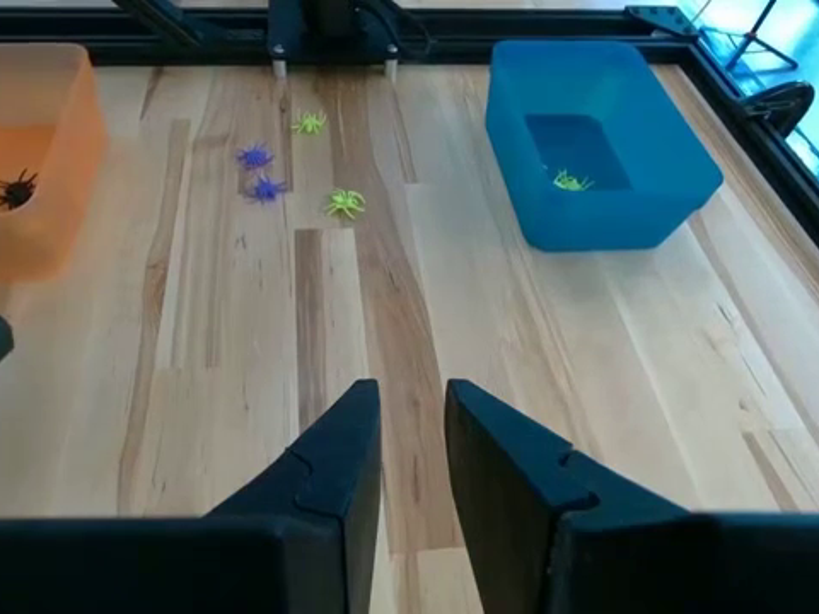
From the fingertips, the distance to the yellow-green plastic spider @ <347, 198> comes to 342 millimetres.
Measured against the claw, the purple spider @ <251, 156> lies left.
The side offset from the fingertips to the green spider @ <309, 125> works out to 63 millimetres left.
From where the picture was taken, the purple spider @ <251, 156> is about 459 millimetres away.
